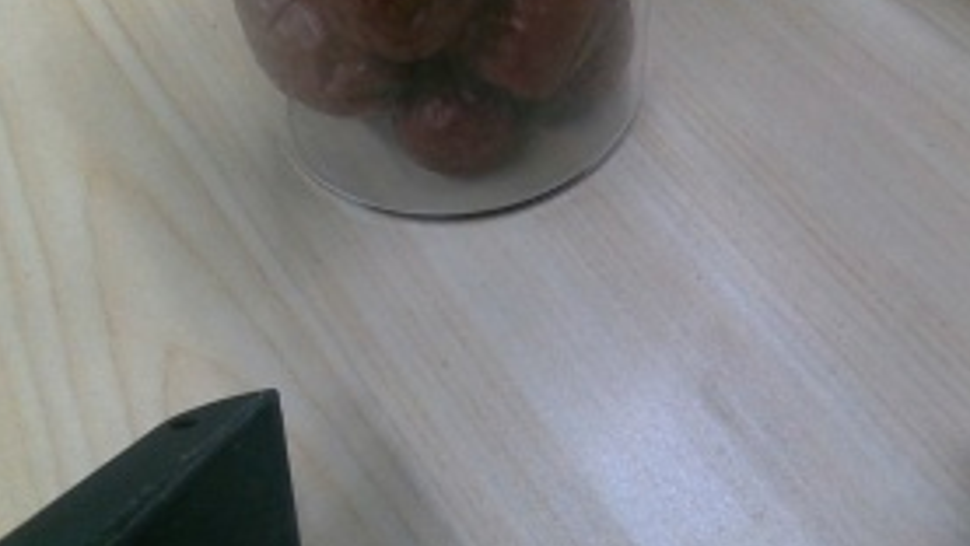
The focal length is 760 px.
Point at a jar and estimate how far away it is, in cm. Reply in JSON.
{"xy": [449, 61], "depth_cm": 10.0}
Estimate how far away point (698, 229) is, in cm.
11.9
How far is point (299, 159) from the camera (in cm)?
12.4
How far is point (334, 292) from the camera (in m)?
0.11
